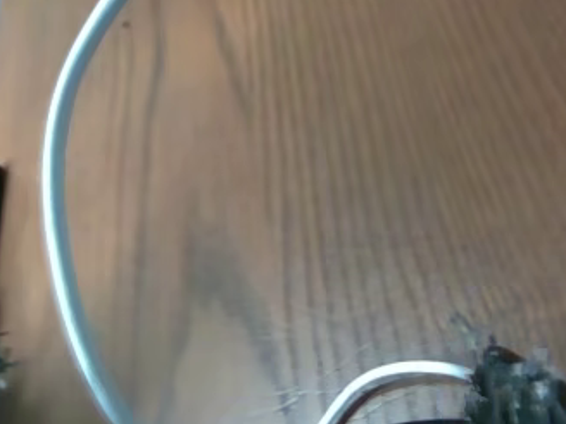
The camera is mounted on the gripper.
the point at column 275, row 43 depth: 0.28 meters
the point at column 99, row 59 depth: 0.37 meters
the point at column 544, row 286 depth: 0.17 meters
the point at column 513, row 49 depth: 0.21 meters
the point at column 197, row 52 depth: 0.31 meters
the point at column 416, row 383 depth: 0.18 meters
